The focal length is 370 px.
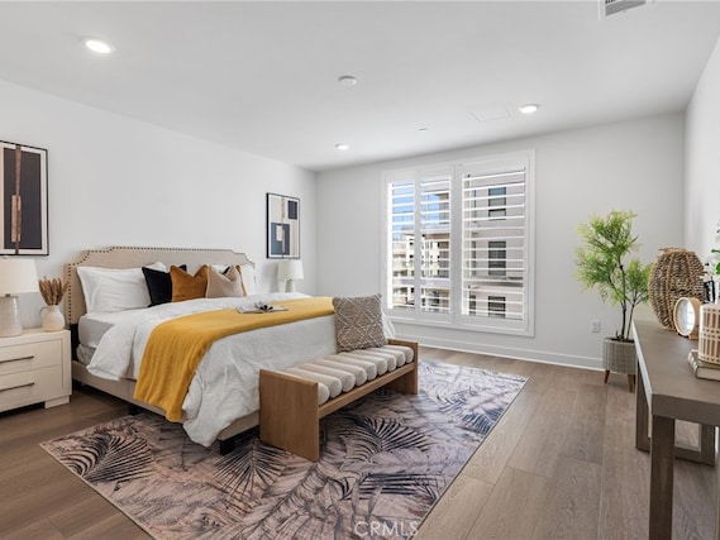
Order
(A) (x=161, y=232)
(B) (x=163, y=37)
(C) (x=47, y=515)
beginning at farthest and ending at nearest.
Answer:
(A) (x=161, y=232) → (B) (x=163, y=37) → (C) (x=47, y=515)

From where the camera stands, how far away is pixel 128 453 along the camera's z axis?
7.37 feet

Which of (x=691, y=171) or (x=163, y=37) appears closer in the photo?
(x=163, y=37)

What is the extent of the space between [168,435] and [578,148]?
4420 mm

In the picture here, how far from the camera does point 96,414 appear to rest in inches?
111

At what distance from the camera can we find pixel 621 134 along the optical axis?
11.8 ft

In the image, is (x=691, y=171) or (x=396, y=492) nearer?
(x=396, y=492)

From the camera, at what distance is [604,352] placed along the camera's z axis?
330 cm

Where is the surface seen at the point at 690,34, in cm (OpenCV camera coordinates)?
(198, -141, 216)

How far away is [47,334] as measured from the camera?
288cm

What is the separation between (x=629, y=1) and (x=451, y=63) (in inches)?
40.4

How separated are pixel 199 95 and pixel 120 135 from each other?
106 cm

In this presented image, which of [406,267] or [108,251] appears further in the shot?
[406,267]

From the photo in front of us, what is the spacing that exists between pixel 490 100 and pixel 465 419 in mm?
2583

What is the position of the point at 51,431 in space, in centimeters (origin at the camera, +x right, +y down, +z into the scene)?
(-201, 106, 253)

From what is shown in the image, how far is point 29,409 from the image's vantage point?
9.52 feet

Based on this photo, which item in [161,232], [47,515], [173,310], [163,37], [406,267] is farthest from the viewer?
[406,267]

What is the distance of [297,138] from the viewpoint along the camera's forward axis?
4227 mm

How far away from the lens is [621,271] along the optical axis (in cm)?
316

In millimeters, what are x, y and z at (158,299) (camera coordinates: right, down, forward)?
(-1826, 264, 3490)

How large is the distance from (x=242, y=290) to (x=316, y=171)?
259 centimetres

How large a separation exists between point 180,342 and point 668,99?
4.20m

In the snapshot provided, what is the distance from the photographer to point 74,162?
11.0 ft
